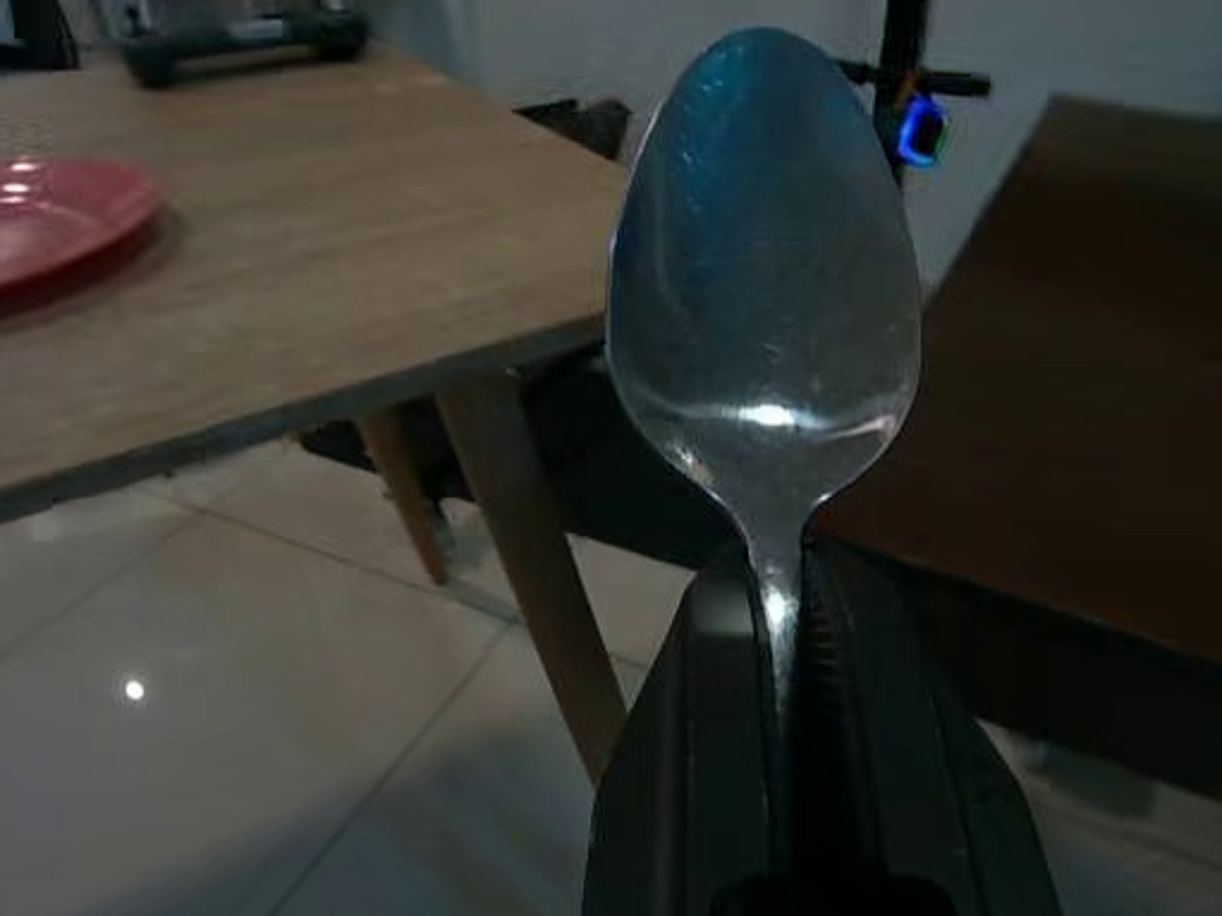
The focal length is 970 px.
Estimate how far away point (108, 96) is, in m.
0.843
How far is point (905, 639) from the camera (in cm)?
8.4
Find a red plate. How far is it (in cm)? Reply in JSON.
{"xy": [29, 221], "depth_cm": 52.5}
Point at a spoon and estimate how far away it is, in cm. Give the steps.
Position in the image: (764, 302)
Edge pixels: (615, 385), (917, 385)
Apparent size = 917 - 615 = 302 px
True size ~ 3.8 cm
Depth = focal length * true size / apparent size = 970 * 3.8 / 302 = 12.2 cm
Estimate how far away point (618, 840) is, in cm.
7.0
